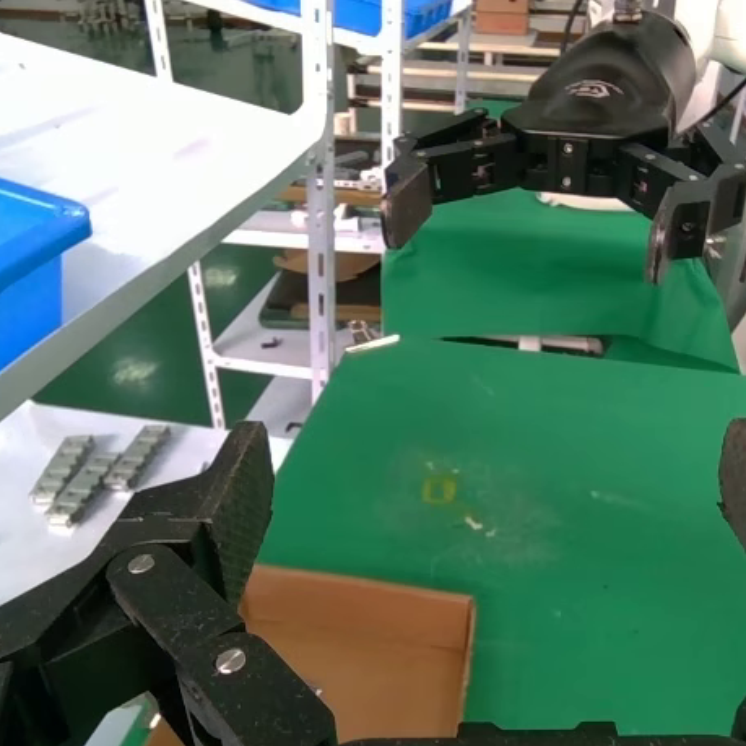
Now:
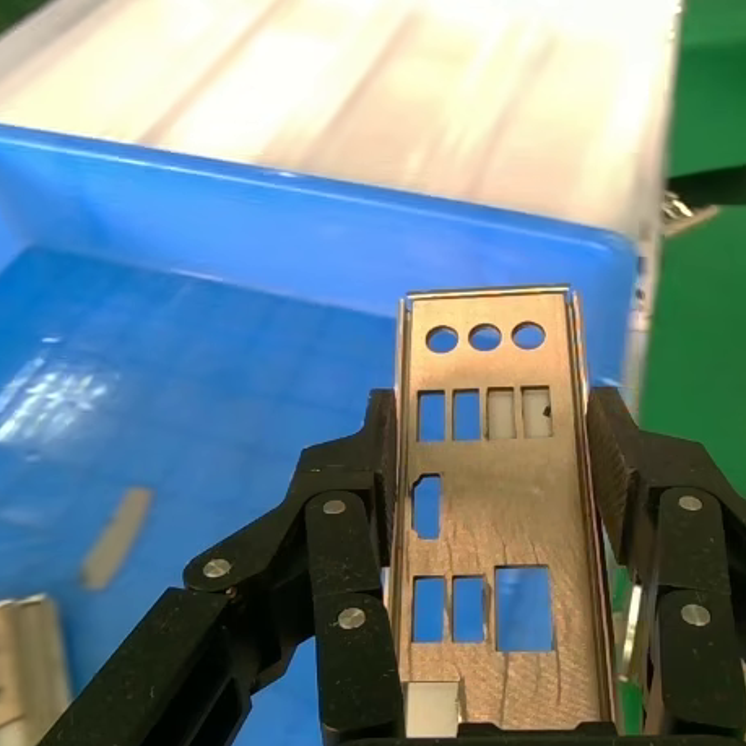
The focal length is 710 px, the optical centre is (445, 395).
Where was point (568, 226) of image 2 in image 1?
[20, 189]
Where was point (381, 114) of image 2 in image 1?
[5, 160]
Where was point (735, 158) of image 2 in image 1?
[471, 330]
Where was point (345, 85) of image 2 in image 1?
out of view
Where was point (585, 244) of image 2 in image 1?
[30, 204]
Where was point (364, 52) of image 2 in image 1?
[24, 122]
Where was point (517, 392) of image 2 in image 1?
out of view
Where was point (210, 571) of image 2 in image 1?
on the gripper
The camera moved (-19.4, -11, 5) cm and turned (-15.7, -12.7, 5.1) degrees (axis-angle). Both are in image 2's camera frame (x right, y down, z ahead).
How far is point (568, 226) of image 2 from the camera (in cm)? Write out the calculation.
Match in image 1: (20, 189)
Lens distortion: small
Corrected for the turn = (20, 189) rotated by (15.7, 12.7, -5.1) degrees = (153, 25)
Parallax in x = 153 - 568 = -415 px
Pixels from centre = 153 - 445 = -292 px
Depth = (focal length * move right - pixels from centre * move ahead) / parallax = (710 * (-19.4) - (-292) * 5) / (-415) = (-13774 - (-1460)) / (-415) = -12314 / (-415) = 29.7 cm
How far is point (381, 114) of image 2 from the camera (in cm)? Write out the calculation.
Match in image 1: (5, 160)
Lens distortion: small
Corrected for the turn = (5, 160) rotated by (15.7, 12.7, -5.1) degrees = (134, -5)
Parallax in x = 134 - 381 = -247 px
Pixels from centre = 134 - 445 = -311 px
Depth = (focal length * move right - pixels from centre * move ahead) / parallax = (710 * (-19.4) - (-311) * 5) / (-247) = (-13774 - (-1555)) / (-247) = -12219 / (-247) = 49.5 cm
